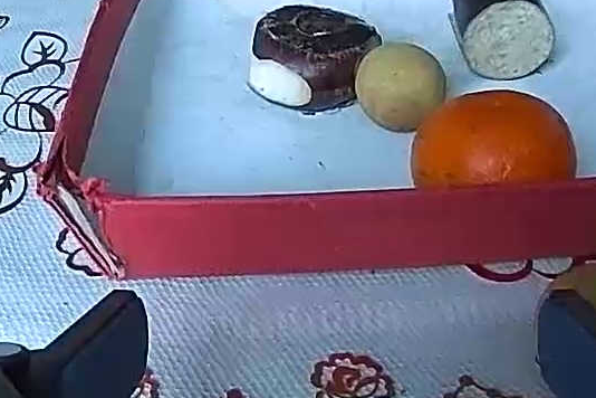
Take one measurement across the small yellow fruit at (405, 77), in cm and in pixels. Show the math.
Physical size ≈ 2.7 cm
Edges: (366, 115), (431, 54)
Apparent size = √((431 - 366)² + (115 - 54)²) = 89 px
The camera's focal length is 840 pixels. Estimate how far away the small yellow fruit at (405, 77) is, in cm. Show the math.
Distance = focal length · physical size / apparent size = 840 · 2.7 / 89 = 25.5 cm
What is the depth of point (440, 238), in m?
0.204
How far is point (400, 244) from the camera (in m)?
0.203
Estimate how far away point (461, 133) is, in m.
0.209
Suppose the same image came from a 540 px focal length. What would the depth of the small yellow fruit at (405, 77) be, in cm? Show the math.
Distance = focal length · physical size / apparent size = 540 · 2.7 / 89 = 16.4 cm
